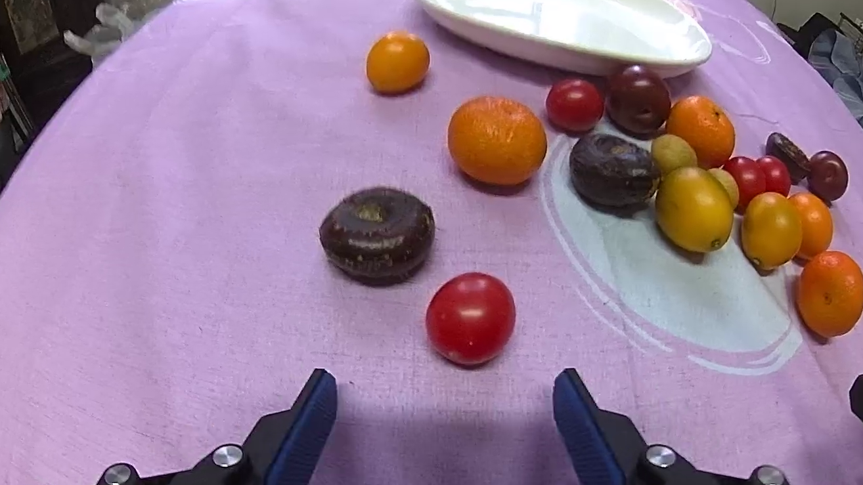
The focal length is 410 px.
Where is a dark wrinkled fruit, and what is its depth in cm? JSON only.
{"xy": [376, 235], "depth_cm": 13.9}
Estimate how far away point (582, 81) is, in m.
0.194
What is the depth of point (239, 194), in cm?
17.3
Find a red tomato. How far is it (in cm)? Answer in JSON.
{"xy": [471, 319], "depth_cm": 12.1}
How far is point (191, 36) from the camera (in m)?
0.262
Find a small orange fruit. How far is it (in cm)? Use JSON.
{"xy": [397, 62], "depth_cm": 20.1}
